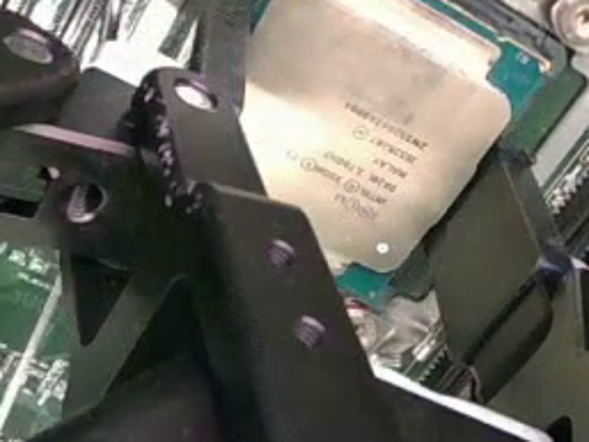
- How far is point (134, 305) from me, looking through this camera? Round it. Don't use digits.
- ten centimetres
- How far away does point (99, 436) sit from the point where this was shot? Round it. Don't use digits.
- seven centimetres
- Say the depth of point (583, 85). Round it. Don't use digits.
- sixteen centimetres
